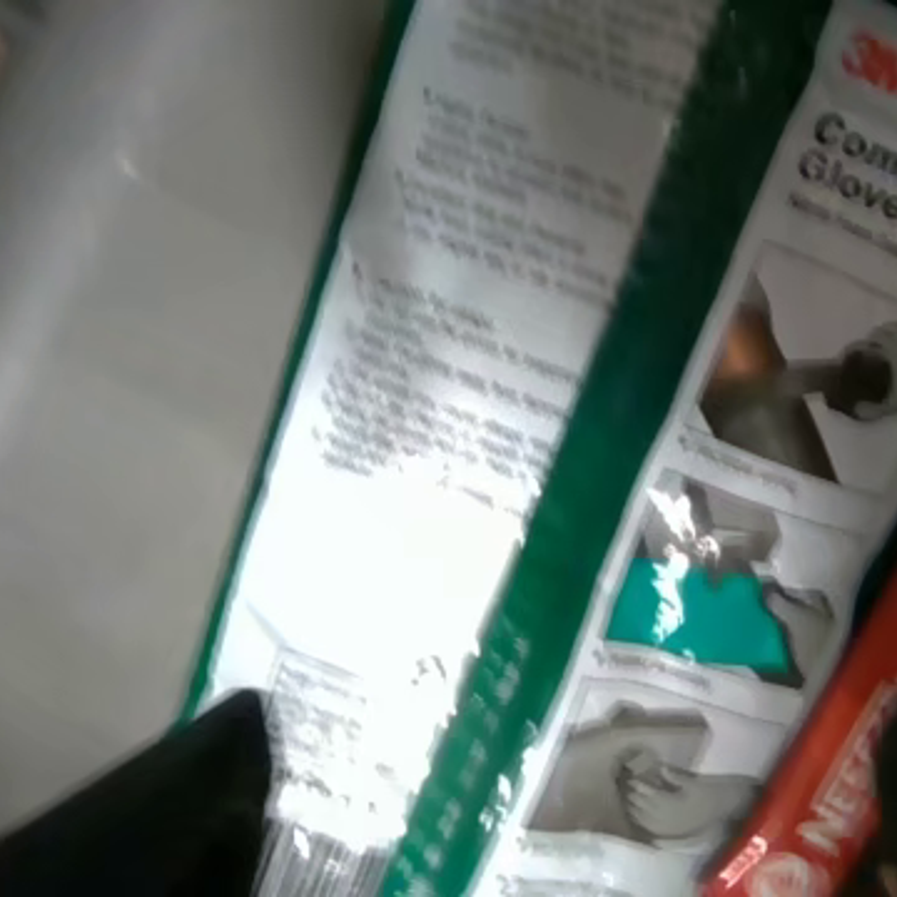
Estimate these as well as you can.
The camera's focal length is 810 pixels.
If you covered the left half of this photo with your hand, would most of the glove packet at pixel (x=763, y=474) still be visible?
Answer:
Yes
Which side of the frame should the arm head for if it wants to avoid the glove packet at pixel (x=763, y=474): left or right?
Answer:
Left
